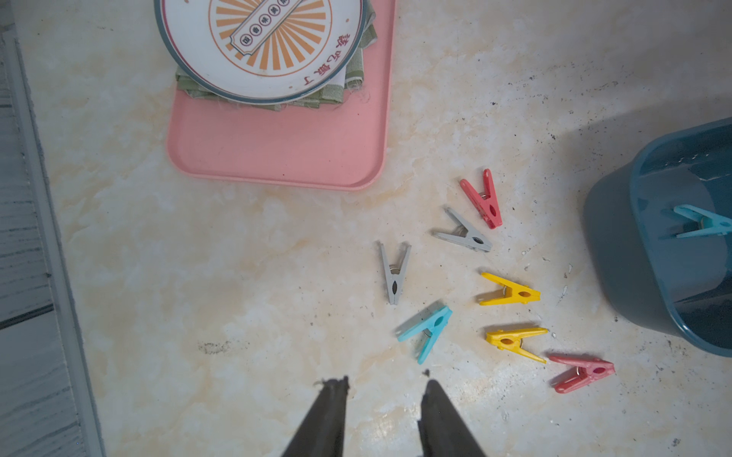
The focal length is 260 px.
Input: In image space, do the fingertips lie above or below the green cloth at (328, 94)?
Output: below
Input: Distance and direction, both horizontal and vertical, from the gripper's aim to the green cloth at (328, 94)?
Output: left 1.8 in, then up 3.7 in
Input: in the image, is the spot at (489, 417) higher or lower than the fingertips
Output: lower
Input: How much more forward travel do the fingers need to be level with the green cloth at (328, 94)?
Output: 9.1 in
